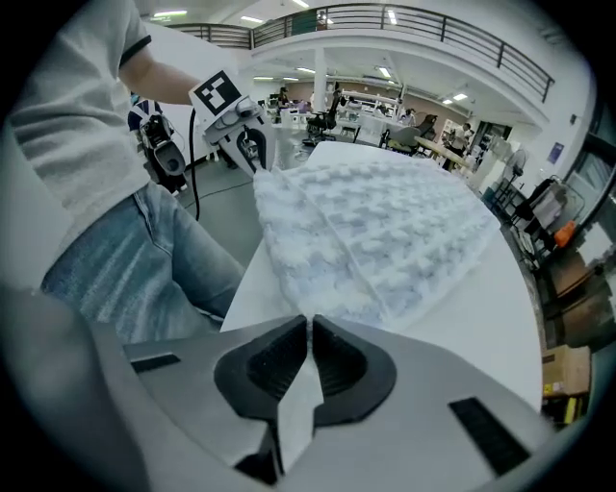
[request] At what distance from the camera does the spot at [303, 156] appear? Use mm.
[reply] It's about 2299 millimeters away.
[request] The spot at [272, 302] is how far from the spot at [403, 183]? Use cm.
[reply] It comes to 31.2 centimeters.
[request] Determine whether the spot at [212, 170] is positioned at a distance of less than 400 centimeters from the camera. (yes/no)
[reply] yes
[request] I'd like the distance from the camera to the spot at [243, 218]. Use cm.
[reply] Its depth is about 141.5 centimeters.
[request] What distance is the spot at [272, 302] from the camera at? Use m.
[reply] 0.140 meters.
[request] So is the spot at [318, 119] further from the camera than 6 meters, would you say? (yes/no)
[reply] no
